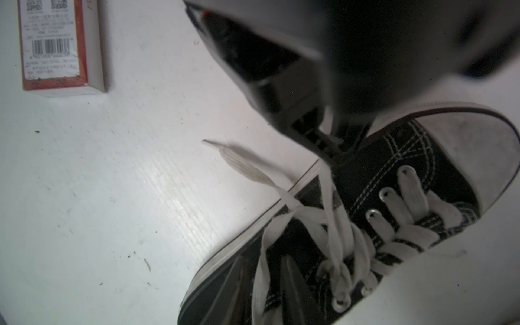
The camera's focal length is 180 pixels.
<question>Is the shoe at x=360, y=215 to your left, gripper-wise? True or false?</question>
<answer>false</answer>
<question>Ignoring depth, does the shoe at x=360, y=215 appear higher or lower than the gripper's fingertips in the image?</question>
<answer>higher</answer>
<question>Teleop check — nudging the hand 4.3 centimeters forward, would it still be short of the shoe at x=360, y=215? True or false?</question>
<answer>false</answer>
